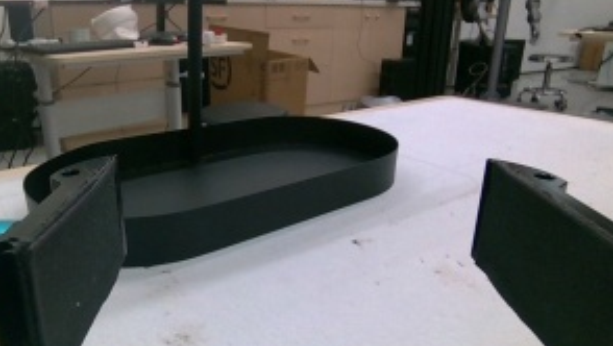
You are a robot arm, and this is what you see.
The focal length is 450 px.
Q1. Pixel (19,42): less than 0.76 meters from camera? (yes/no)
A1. No.

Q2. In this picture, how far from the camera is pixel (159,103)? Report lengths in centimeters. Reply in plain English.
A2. Pixel (159,103) appears at a camera distance of 201.3 centimeters.

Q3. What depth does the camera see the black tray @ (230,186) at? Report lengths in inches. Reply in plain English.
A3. The black tray @ (230,186) lies at roughly 14.2 inches from the camera.

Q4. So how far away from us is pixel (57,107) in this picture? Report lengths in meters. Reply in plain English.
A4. The estimated depth of pixel (57,107) from the camera is 1.633 meters.

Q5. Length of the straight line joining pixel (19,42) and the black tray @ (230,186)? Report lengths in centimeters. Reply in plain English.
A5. distance from pixel (19,42) to the black tray @ (230,186) is roughly 155.6 centimeters

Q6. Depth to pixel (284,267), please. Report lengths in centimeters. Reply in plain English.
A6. The range from the camera to pixel (284,267) is 25.4 centimeters.

